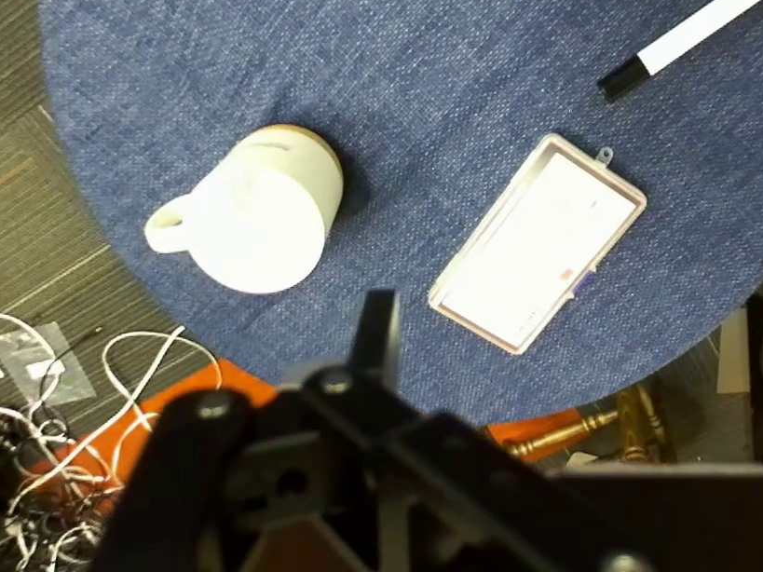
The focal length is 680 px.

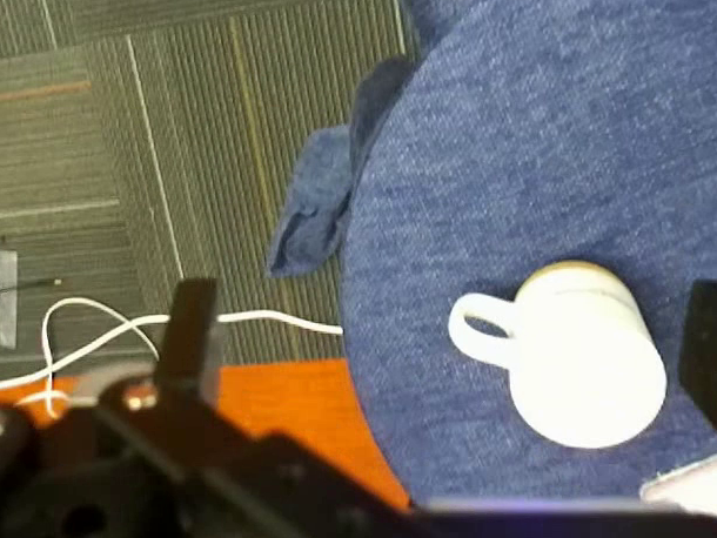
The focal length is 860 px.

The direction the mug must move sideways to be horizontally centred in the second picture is left.
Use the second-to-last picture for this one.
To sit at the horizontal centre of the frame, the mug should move right.
